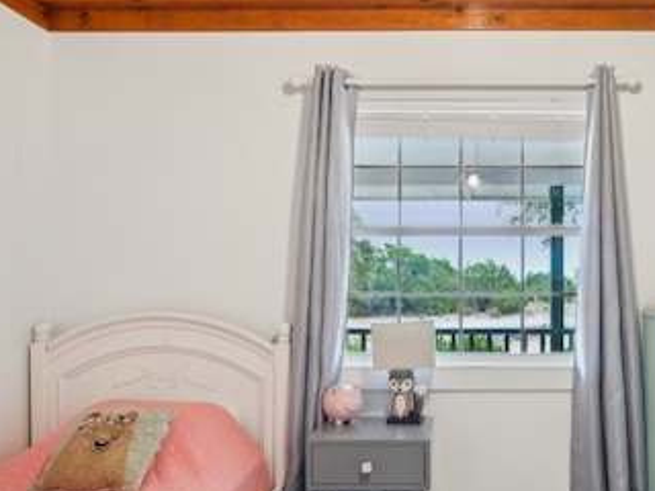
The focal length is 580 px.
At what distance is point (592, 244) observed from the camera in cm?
219

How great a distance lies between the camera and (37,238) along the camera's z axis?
2749mm

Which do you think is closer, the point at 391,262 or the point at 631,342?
the point at 631,342

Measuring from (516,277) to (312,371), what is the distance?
101cm

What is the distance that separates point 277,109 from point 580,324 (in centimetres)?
156

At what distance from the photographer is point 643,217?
225cm

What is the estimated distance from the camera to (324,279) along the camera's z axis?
7.83 feet

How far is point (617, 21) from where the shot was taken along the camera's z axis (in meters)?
2.35

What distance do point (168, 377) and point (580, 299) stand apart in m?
1.69

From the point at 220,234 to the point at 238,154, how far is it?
35 centimetres

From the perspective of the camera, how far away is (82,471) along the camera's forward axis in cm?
195

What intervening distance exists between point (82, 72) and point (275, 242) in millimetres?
1095

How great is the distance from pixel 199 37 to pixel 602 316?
206 centimetres

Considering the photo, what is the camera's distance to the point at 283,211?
8.46 feet

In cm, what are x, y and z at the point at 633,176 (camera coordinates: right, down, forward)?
(129, -30, 228)

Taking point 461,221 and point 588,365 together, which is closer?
point 588,365

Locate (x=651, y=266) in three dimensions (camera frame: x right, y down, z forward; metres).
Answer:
(1.36, 0.08, 2.23)

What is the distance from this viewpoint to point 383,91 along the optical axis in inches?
99.7

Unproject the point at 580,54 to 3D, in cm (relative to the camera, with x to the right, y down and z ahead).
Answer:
(108, -82, 239)

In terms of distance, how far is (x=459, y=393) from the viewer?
2.36 meters
